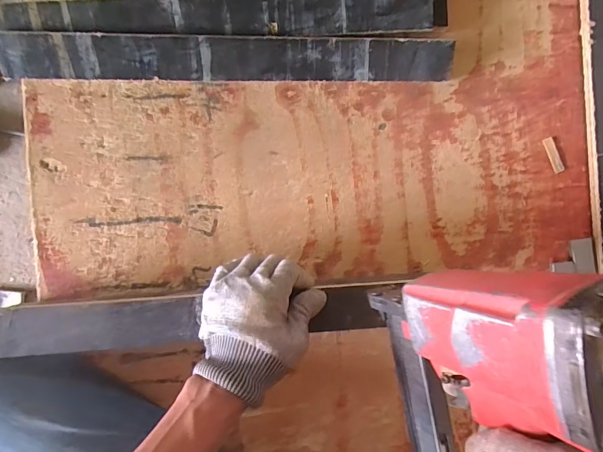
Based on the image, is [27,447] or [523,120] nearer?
[27,447]

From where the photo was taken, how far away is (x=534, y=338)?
0.675 feet

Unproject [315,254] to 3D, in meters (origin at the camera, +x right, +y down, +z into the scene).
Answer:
(0.017, 0.034, 0.460)

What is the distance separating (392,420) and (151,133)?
0.44 metres

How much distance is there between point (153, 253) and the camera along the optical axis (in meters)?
0.45

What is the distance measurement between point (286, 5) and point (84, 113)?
0.836 feet

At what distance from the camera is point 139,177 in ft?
1.48

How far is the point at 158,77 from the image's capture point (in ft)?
1.45

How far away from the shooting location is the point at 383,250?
0.47m

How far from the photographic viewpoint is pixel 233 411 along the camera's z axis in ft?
1.07

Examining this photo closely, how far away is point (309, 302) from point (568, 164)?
14.84 inches

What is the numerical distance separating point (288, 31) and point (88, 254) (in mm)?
333

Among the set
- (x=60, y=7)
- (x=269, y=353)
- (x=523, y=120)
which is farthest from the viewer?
(x=523, y=120)

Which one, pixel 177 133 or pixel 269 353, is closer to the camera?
pixel 269 353

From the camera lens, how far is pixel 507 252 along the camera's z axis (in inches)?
18.81

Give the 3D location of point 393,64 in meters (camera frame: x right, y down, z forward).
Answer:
(0.107, -0.187, 0.449)

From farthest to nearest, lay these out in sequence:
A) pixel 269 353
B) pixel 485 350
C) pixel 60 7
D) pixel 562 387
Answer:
pixel 60 7
pixel 269 353
pixel 485 350
pixel 562 387

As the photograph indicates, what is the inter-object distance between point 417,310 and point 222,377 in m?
0.17

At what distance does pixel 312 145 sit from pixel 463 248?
0.22 meters

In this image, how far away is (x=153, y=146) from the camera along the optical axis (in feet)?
1.49

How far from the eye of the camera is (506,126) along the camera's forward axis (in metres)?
0.48

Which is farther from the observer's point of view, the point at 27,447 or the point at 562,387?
the point at 27,447

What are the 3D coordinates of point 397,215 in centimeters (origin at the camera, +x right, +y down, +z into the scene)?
(11.6, -1.2, 46.9)
